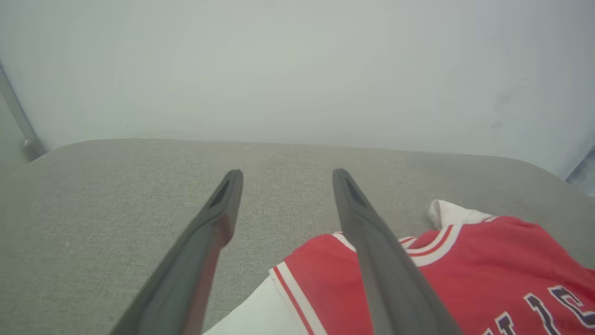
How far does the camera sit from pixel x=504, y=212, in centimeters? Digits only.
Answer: 33.7
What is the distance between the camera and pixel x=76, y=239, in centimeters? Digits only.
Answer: 23.3
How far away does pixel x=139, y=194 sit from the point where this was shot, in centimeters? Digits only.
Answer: 29.8
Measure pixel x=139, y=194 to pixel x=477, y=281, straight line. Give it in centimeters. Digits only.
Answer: 39.3
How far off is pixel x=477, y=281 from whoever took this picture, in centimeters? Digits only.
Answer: 19.8
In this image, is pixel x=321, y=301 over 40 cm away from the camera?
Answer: No
